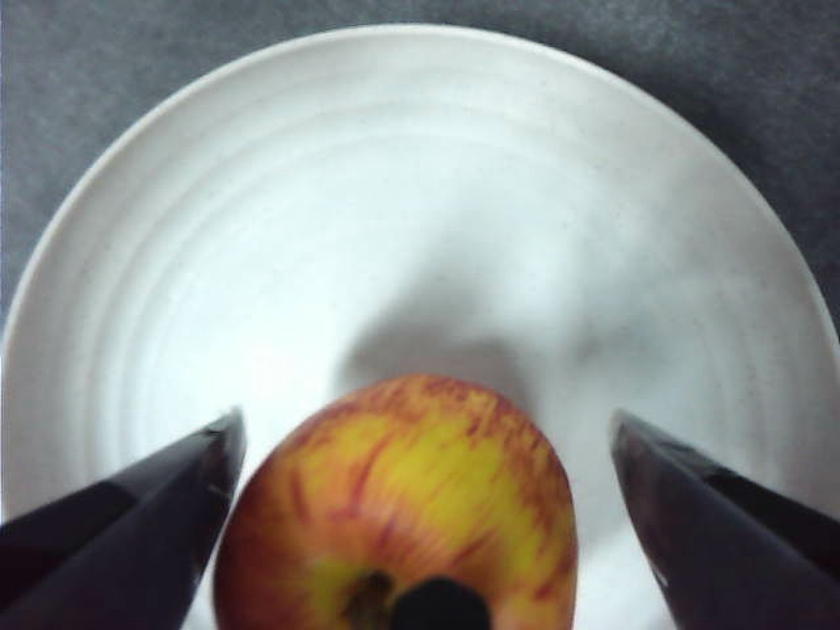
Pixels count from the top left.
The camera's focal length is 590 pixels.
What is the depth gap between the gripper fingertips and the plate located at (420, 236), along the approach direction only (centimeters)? Approx. 4.0 cm.
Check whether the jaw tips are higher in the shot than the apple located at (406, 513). Yes.
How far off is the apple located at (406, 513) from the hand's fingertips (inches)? Approximately 1.7 in.
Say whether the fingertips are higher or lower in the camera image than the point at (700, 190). Lower.
